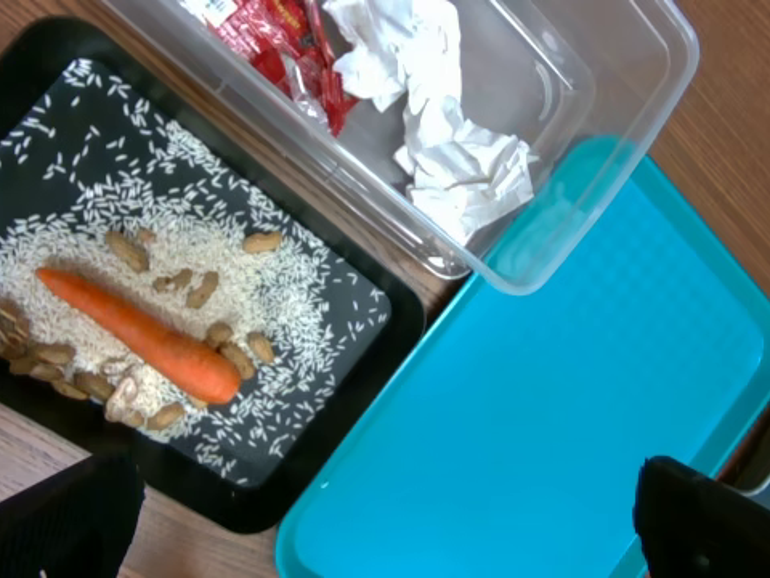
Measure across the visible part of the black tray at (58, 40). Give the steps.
Real size ≈ 19.6 cm
Opposite edges: (29, 416), (246, 154)
Apparent size = √((246 − 29)² + (416 − 154)²) = 340 px
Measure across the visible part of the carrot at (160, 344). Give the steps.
Real size ≈ 13.0 cm
Opposite edges: (45, 268), (234, 394)
Apparent size = √((234 − 45)² + (394 − 268)²) = 227 px
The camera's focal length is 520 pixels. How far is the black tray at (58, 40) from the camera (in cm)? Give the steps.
Depth = focal length × real size ÷ apparent size = 520 × 19.6 ÷ 340 = 30.0 cm
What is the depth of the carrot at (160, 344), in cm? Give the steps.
Depth = focal length × real size ÷ apparent size = 520 × 13.0 ÷ 227 = 29.8 cm
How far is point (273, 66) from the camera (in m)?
0.303
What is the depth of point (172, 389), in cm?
32.8
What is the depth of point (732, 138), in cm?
43.9
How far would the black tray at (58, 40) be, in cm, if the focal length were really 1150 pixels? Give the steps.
Depth = focal length × real size ÷ apparent size = 1150 × 19.6 ÷ 340 = 66.3 cm
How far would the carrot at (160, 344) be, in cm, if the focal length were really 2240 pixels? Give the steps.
Depth = focal length × real size ÷ apparent size = 2240 × 13.0 ÷ 227 = 128.3 cm
